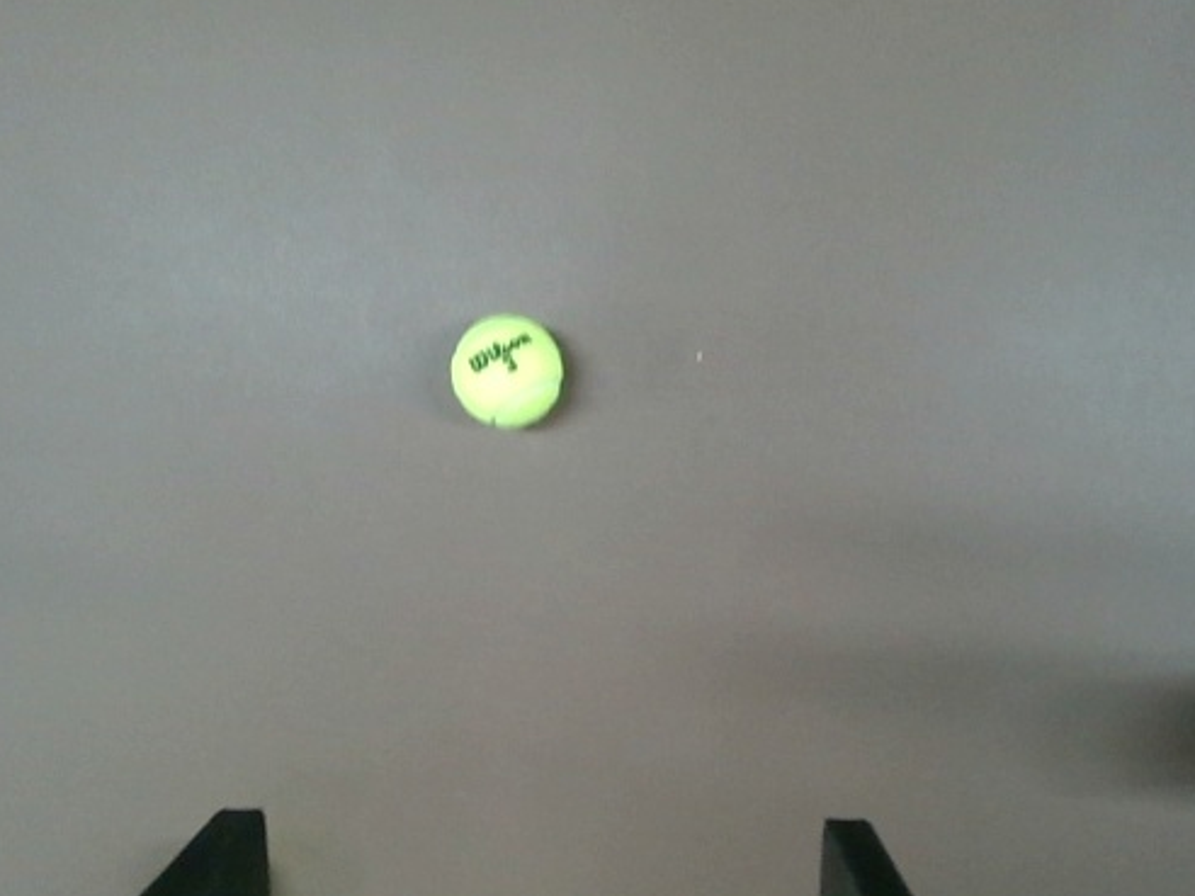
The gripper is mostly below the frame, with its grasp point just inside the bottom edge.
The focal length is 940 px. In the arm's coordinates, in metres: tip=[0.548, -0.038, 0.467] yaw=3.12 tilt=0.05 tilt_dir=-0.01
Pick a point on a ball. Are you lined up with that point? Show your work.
Ball: pixel (508, 370)
Going straight down, the gripper lands at: (623, 544)
Gap right in the picture: about -0.063 m
Gap up in the picture: about 0.115 m
Picture right, in the arm's axes = (cos(yaw), sin(yaw)) = (cos(3.12), sin(3.12)) = (-1.000, 0.022)
Picture up, in the arm's axes = (-sin(yaw), cos(yaw)) = (-0.022, -1.000)
Move = gap right * picture right + gap up * picture up = -0.063 * (-1.000, 0.022) + 0.115 * (-0.022, -1.000) = (0.060, -0.116) m
Goal = tip + move = (0.548, -0.038) + (0.060, -0.116) = (0.608, -0.154) m
Length of the move = sqrt(0.060^2 + (-0.116)^2) = 0.131 m
Lined up (within 0.02 m)? 0.131 >= 0.02, so no
